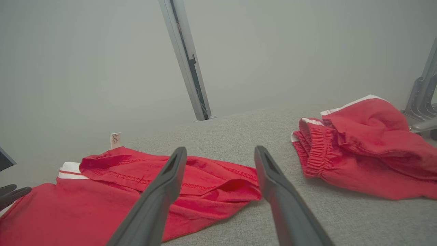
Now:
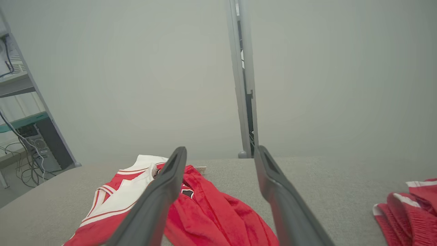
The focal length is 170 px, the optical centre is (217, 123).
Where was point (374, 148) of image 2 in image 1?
[310, 98]
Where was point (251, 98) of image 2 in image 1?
[194, 64]
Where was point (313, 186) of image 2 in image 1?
[246, 131]
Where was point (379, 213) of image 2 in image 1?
[295, 139]
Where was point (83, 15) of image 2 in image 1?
out of view
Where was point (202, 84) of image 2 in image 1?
[140, 54]
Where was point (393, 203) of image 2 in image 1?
[303, 126]
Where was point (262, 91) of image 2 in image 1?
[204, 55]
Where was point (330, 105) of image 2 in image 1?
[268, 63]
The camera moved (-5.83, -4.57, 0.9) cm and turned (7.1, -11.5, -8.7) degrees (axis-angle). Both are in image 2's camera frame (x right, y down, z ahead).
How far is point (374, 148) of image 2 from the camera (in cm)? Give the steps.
Same point in image 1: (310, 98)
Lens distortion: too large to triangulate
Depth ≈ 63.6 cm
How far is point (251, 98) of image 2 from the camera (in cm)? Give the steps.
Same point in image 1: (194, 64)
Lens distortion: small
Without the rotation = (194, 64) rotated by (-7.1, 11.5, 8.7) degrees = (236, 87)
Shift in x = 236 - 251 = -15 px
Pixels from centre = 236 - 217 = 19 px
Depth = (focal length * move right - pixels from centre * move ahead) / shift = (170 * (-5.83) - 19 * 0.9) / (-15) = (-991.1 - 17.1) / (-15) = -1008.2 / (-15) = 67.2 cm
